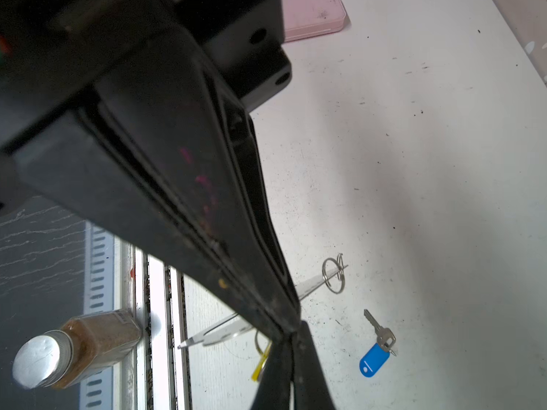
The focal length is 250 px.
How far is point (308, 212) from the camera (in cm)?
39.1
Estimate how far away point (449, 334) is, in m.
0.341
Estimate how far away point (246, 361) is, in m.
0.328
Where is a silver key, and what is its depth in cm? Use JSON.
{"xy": [384, 335], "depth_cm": 33.8}
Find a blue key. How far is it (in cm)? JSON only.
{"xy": [375, 357], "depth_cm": 32.9}
